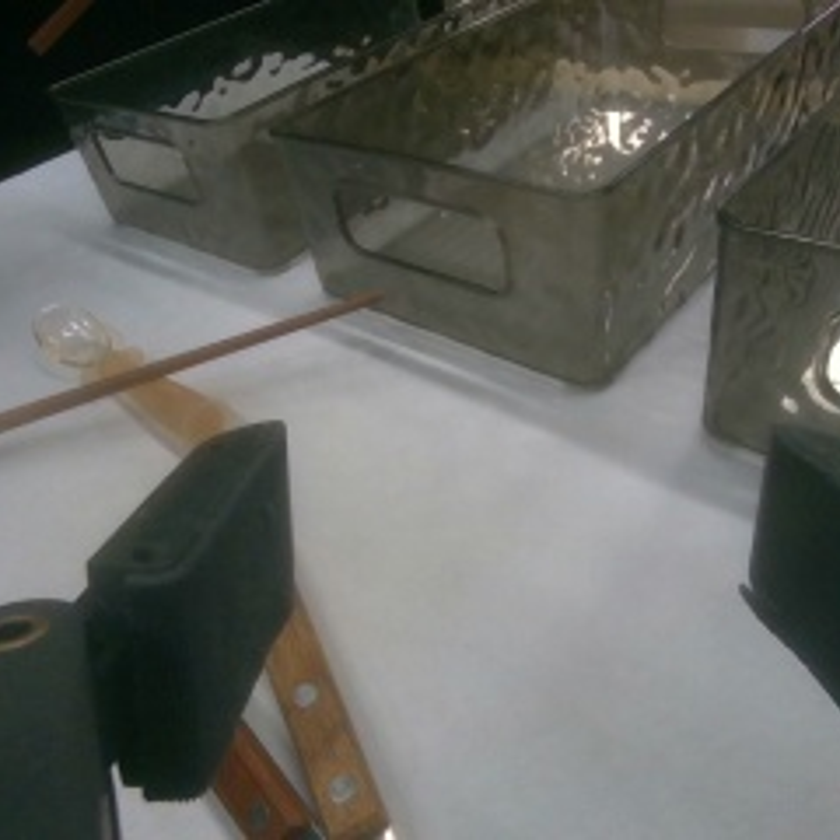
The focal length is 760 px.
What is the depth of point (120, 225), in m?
0.437
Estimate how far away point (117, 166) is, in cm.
40.1
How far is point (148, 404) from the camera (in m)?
0.291
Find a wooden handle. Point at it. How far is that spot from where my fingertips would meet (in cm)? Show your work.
Where the fingertips would meet: pixel (514, 464), depth ≈ 11.2 cm
Wooden handle: pixel (337, 775), depth ≈ 17.0 cm
Ahead = object depth − fingertip depth = 17.0 − 11.2 = 5.8 cm
Right of the fingertips ≈ -3.5 cm
Down from the fingertips ≈ 7.3 cm
Distance = √(ahead² + right² + down²) = √(5.8² + (-3.5)² + 7.3²) = 10.0 cm
